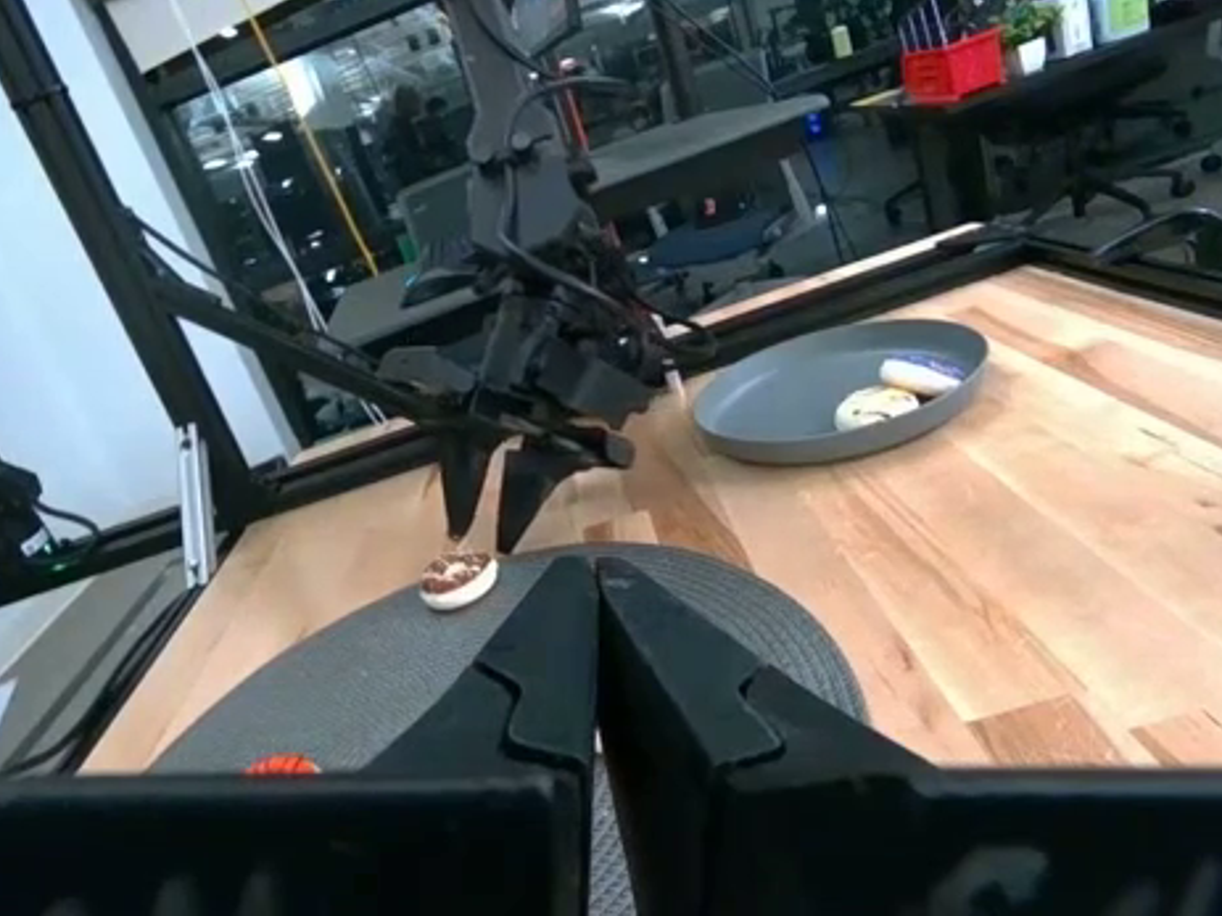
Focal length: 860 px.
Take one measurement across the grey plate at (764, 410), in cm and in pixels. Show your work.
Physical span ≈ 18.4 cm
Opposite edges: (698, 422), (983, 365)
Apparent span = sqrt((983 - 698)^2 + (422 - 365)^2) = 291 px
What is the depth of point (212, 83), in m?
3.642
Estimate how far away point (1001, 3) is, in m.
2.226
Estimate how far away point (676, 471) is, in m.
0.576
